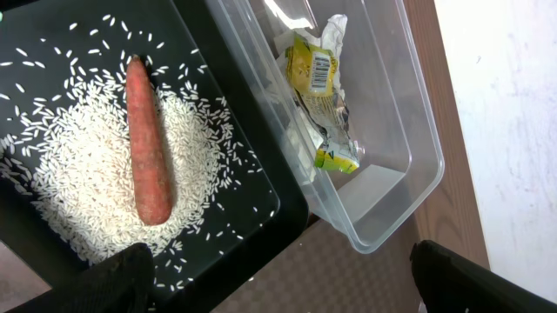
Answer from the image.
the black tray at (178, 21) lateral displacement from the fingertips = left by 84 millimetres
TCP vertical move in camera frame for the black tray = up
